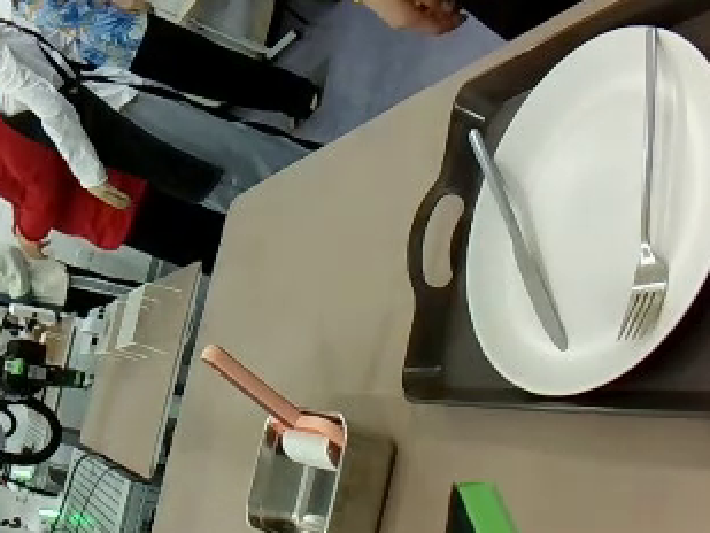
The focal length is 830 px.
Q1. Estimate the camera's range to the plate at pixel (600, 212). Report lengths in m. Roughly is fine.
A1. 0.55 metres.

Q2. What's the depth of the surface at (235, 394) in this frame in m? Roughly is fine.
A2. 1.11 metres.

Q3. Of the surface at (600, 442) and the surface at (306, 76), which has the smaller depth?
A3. The surface at (600, 442).

